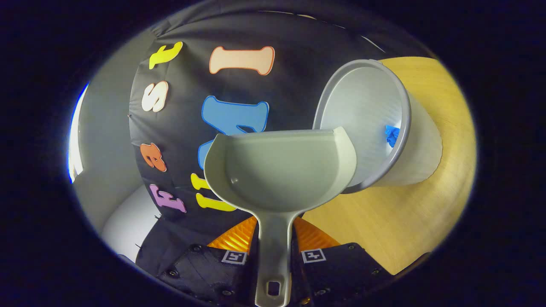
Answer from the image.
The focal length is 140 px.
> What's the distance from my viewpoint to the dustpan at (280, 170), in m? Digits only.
0.171
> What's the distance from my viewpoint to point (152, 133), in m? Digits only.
0.413
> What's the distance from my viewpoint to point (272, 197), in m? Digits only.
0.159
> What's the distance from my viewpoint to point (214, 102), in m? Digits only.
0.402
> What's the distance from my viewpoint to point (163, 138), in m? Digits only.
0.432
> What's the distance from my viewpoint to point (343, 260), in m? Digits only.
0.057
